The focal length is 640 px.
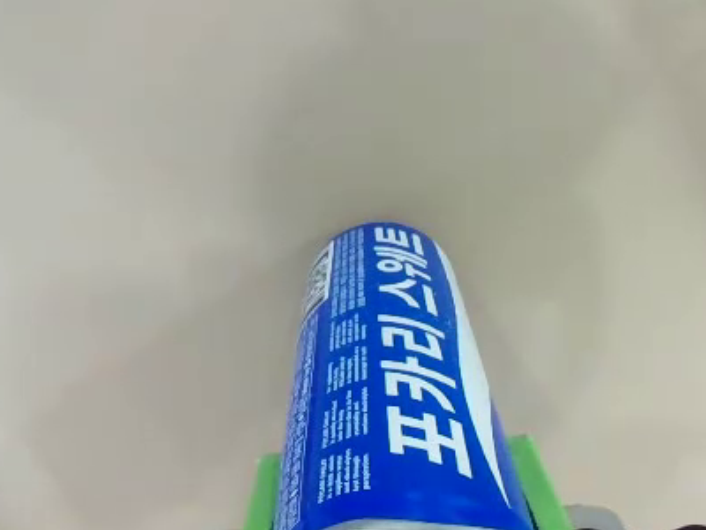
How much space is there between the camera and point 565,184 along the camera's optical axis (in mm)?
215

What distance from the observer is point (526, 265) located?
22.6 centimetres

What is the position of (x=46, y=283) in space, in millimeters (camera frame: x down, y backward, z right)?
(6, -228, -119)

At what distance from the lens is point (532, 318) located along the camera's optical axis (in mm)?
233

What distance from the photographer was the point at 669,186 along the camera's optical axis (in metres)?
0.214

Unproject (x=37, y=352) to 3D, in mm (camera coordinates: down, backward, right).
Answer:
(34, -239, -130)

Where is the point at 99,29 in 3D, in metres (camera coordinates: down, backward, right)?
(-0.080, -0.196, -0.086)

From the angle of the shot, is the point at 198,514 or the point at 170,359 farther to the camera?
the point at 198,514

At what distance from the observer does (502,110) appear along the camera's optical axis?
20.6 centimetres

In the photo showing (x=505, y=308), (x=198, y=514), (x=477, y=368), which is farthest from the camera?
(x=198, y=514)

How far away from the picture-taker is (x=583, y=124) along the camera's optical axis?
207 millimetres

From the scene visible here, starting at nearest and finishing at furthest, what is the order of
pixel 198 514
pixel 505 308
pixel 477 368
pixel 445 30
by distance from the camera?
pixel 477 368, pixel 445 30, pixel 505 308, pixel 198 514

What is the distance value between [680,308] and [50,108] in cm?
25.0

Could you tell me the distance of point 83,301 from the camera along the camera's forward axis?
0.758 feet

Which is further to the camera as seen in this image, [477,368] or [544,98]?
[544,98]

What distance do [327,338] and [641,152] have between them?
0.137m

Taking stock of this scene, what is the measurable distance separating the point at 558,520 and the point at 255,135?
0.505ft

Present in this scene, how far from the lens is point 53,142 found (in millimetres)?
209

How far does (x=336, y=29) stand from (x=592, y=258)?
12.2 cm

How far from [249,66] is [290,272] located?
2.90 inches

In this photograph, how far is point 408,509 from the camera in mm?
99

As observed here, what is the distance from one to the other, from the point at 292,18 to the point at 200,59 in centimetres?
3.3

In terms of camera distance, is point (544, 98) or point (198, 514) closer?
point (544, 98)
